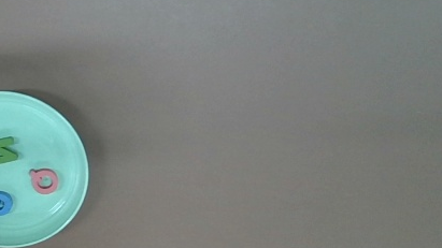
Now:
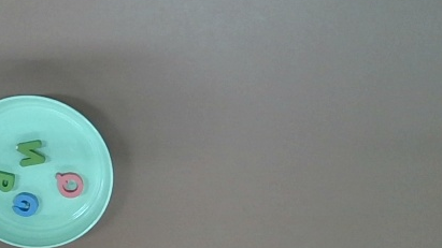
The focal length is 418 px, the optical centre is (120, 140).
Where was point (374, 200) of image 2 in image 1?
[341, 182]
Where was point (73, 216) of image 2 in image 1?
[49, 212]
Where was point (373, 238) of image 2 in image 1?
[341, 220]
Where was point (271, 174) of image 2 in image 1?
[244, 162]
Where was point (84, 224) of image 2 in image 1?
[60, 221]
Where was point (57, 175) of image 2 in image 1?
[31, 172]
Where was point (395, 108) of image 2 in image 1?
[358, 94]
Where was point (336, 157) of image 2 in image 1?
[304, 143]
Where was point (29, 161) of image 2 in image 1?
[1, 159]
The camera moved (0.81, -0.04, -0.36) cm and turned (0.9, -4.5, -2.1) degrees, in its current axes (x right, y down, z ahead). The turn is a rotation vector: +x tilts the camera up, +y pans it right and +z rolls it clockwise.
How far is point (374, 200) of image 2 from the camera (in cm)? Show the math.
Match in image 1: (341, 182)
Lens distortion: small
Corrected for the turn = (341, 182) rotated by (-0.9, 4.5, 2.1) degrees = (383, 200)
Shift in x = 383 - 374 = 9 px, too small to triangulate
Depth by eye ≈ 52.6 cm
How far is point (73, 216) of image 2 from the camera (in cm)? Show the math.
Match in image 1: (49, 212)
Lens distortion: small
Corrected for the turn = (49, 212) rotated by (-0.9, 4.5, 2.1) degrees = (80, 216)
Shift in x = 80 - 73 = 7 px, too small to triangulate
Depth by eye ≈ 53.7 cm
